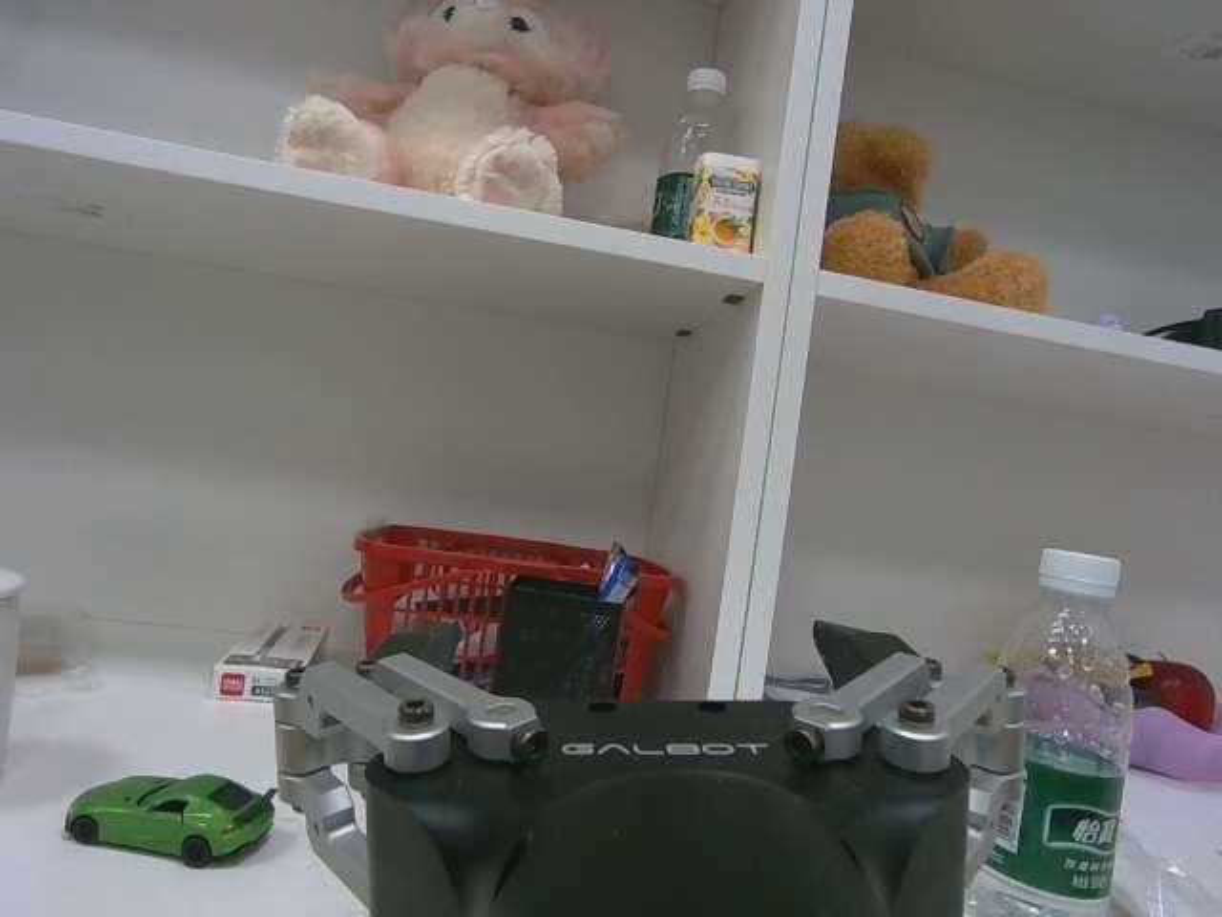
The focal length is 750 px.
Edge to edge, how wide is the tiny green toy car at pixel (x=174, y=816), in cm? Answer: approximately 3.3 cm
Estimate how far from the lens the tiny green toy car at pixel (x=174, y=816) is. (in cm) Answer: approximately 30.7 cm
